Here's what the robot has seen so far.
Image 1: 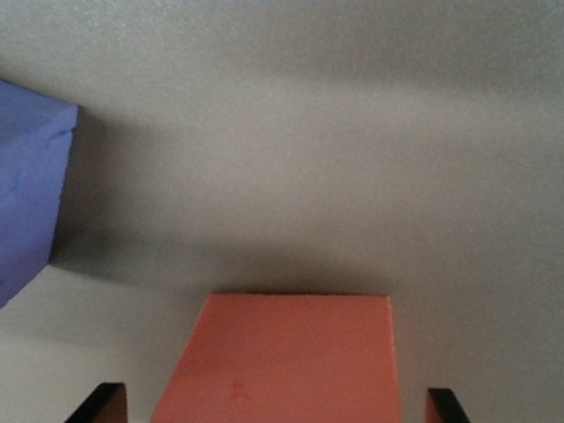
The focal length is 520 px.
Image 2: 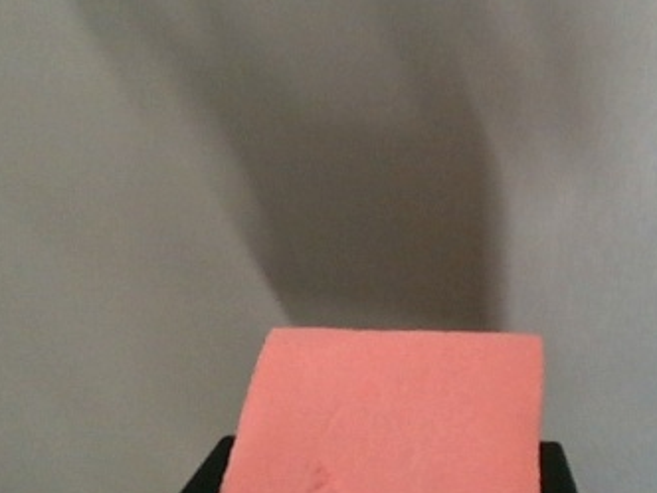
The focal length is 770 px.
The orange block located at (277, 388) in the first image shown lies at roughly 136 mm from the camera.
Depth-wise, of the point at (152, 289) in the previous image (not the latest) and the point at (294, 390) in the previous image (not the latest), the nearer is the point at (294, 390) in the previous image (not the latest).
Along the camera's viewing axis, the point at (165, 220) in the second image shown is 242 mm out.
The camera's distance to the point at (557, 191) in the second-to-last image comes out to 150 mm.
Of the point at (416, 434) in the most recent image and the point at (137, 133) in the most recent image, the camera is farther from the point at (137, 133) in the most recent image.
